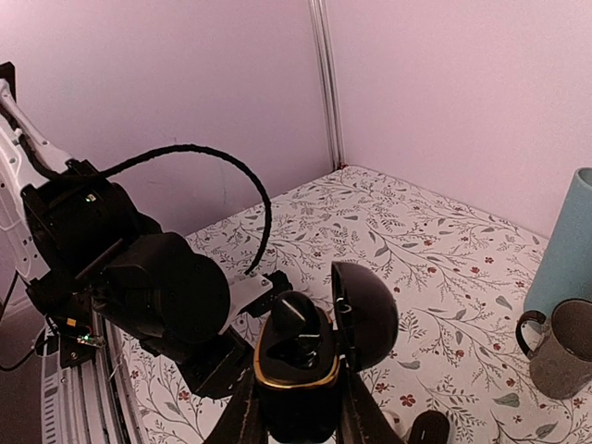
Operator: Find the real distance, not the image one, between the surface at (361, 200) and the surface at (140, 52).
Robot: 59.5 cm
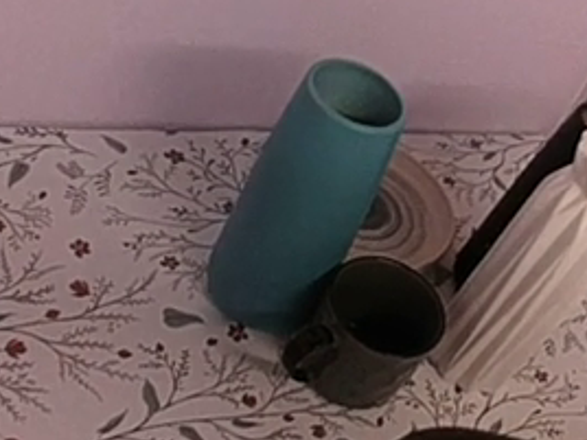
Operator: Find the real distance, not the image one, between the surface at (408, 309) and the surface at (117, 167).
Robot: 28.8 cm
